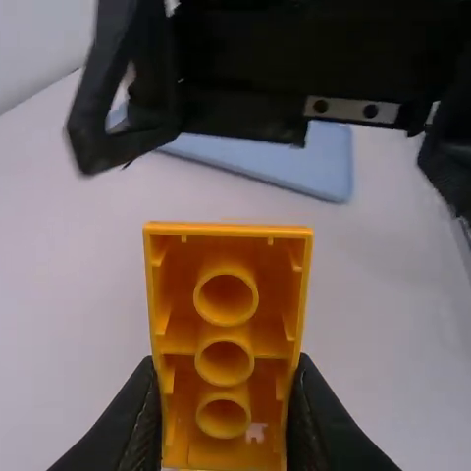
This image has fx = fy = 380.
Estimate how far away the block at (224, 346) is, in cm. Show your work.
Actual span ≈ 3.1 cm
Edges: (151, 345), (299, 349)
Apparent span = √((299 − 151)² + (349 − 345)²) = 148 px
Distance = focal length × actual span / apparent span = 380 × 3.1 / 148 = 8.0 cm
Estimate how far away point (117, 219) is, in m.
0.43
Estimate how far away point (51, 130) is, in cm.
54.5
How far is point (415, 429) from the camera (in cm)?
31.0
